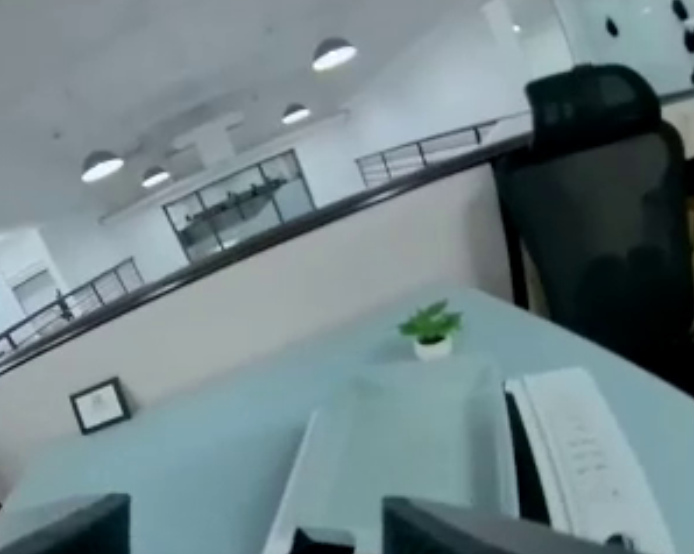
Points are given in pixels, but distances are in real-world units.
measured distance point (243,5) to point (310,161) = 4.06m
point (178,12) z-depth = 3.08m
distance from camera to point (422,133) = 5.50m
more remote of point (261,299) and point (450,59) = point (450,59)
